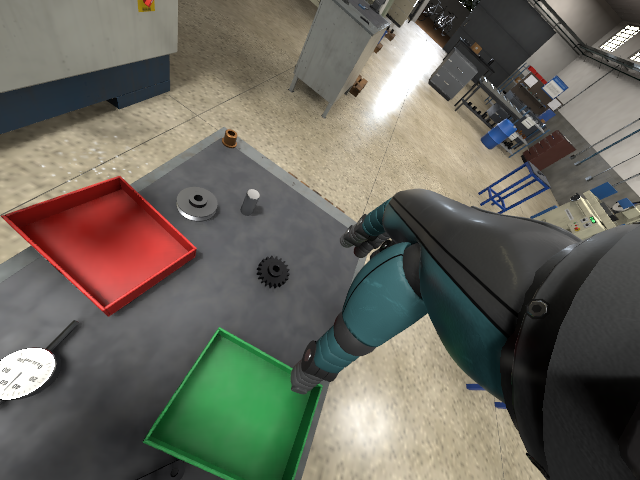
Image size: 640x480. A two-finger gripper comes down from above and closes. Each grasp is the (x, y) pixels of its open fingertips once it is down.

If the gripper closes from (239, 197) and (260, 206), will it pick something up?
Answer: Yes

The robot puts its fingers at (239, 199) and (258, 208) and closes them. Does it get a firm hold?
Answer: Yes

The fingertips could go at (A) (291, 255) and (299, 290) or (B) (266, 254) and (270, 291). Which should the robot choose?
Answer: B

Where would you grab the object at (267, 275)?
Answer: [[258, 259], [288, 285]]

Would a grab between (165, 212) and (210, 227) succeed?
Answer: No

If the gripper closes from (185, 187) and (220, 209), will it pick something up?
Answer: Yes

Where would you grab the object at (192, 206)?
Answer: [[173, 200], [218, 208]]

